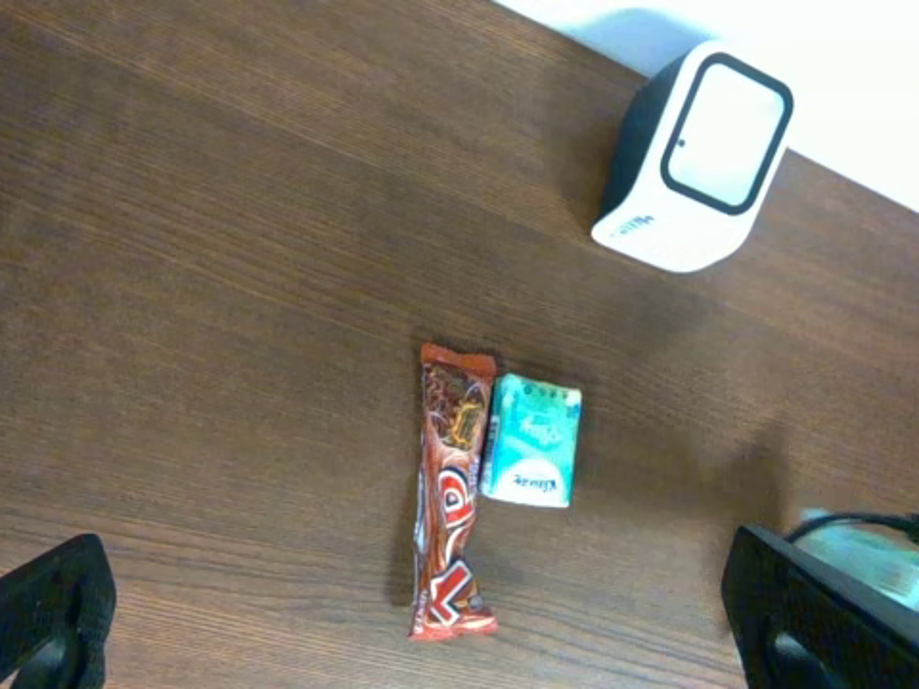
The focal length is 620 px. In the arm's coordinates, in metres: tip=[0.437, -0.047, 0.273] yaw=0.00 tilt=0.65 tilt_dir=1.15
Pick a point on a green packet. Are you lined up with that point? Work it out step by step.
Green packet: at (538, 408)
Where the gripper would land if lowered vertically: (279, 461)
Error right in the picture: about 0.151 m
Error up in the picture: about 0.032 m
Picture right, in the arm's axes = (cos(yaw), sin(yaw)) = (cos(0.00), sin(0.00)) = (1.000, 0.000)
Picture up, in the arm's axes = (-sin(yaw), cos(yaw)) = (0.000, 1.000)
Move = error right * picture right + error up * picture up = 0.151 * (1.000, 0.000) + 0.032 * (0.000, 1.000) = (0.151, 0.032) m
New position = tip + move = (0.437, -0.047) + (0.151, 0.032) = (0.588, -0.015) m
Distance to move = sqrt(0.151^2 + 0.032^2) = 0.154 m
Lined up (within 0.02 m)? 0.154 >= 0.02, so no
